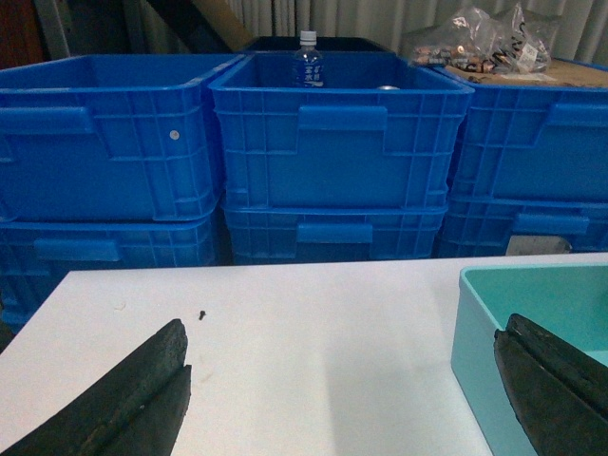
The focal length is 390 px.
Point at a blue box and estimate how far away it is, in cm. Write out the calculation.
Position in the image: (273, 237)
Endpoints: (231, 235), (434, 236)
Span in the image = sqrt((434 - 231)^2 + (236 - 235)^2) = 203 px
Real span: about 29.2 cm
Depth = focal length * real span / span in the image = 390 * 29.2 / 203 = 56.1 cm
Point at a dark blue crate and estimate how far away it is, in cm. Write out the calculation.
Position in the image: (533, 142)
Endpoints: (519, 198), (525, 86)
Span in the image = sqrt((525 - 519)^2 + (198 - 86)^2) = 112 px
Real span: about 16.0 cm
Depth = focal length * real span / span in the image = 390 * 16.0 / 112 = 55.7 cm
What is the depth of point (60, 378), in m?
0.357
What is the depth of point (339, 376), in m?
0.360
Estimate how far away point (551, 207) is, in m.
0.566
